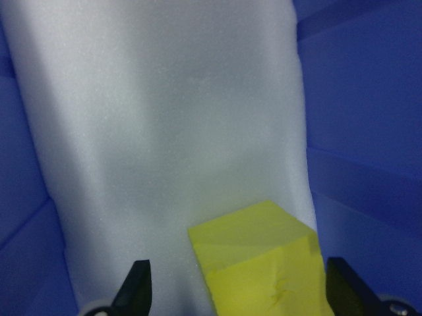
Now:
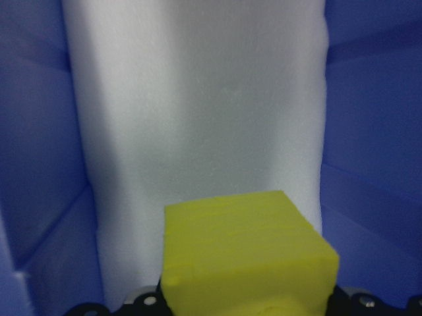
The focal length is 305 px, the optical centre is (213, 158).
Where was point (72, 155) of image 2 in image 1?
[23, 167]
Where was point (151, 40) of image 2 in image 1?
[102, 32]
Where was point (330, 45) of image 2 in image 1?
[298, 20]
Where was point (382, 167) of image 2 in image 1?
[369, 141]
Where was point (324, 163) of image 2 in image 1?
[308, 147]
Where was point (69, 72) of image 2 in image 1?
[13, 76]
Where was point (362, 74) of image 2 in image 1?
[336, 42]
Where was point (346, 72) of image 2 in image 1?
[319, 43]
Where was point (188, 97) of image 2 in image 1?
[151, 90]
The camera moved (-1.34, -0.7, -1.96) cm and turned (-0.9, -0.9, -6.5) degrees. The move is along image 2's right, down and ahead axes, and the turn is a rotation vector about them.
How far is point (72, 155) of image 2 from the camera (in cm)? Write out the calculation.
Same point in image 1: (23, 167)
Lens distortion: small
With the camera's turn undone = (23, 167) rotated by (0.9, 0.9, 6.5) degrees = (30, 141)
Parallax in x = 30 - 72 = -42 px
Pixels from centre = 30 - 213 = -183 px
Depth = (focal length * move right - pixels from centre * move ahead) / parallax = (305 * (-1.34) - (-183) * (-1.96)) / (-42) = (-408.7 - 358.68) / (-42) = -767.38 / (-42) = 18.3 cm
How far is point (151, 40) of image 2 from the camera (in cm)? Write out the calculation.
Same point in image 1: (102, 32)
Lens distortion: small
With the camera's turn undone = (102, 32) rotated by (0.9, 0.9, 6.5) degrees = (122, 15)
Parallax in x = 122 - 151 = -29 px
Pixels from centre = 122 - 213 = -91 px
Depth = (focal length * move right - pixels from centre * move ahead) / parallax = (305 * (-1.34) - (-91) * (-1.96)) / (-29) = (-408.7 - 178.36) / (-29) = -587.06 / (-29) = 20.2 cm
